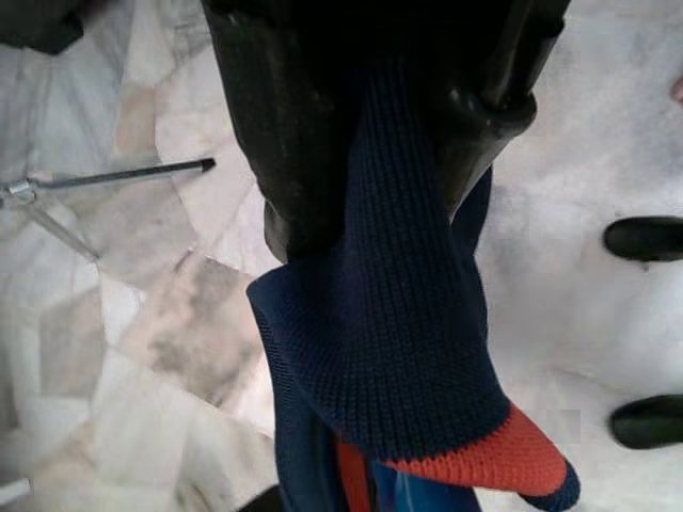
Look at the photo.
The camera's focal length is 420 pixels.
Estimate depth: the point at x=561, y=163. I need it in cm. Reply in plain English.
Looking through the camera, the point at x=561, y=163 is about 70.9 cm away.
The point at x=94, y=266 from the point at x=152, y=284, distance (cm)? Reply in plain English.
The distance of the point at x=94, y=266 from the point at x=152, y=284 is about 19.4 cm.
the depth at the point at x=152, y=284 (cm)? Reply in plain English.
The point at x=152, y=284 has a depth from the camera of 102.3 cm.
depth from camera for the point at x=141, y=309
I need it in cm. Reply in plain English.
From the lens, the point at x=141, y=309 is about 102.9 cm away.
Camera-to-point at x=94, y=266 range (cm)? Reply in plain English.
The point at x=94, y=266 appears at a camera distance of 109.1 cm.
